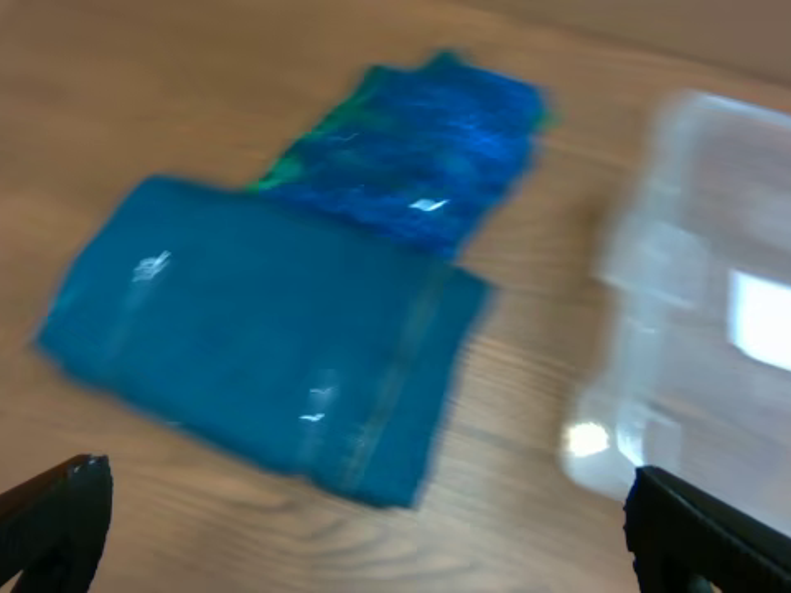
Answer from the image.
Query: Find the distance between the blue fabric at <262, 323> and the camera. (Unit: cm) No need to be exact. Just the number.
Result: 37
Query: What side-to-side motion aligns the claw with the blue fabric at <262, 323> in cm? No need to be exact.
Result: 7 left
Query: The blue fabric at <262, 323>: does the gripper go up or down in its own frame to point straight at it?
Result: down
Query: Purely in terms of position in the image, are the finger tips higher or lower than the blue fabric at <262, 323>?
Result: lower
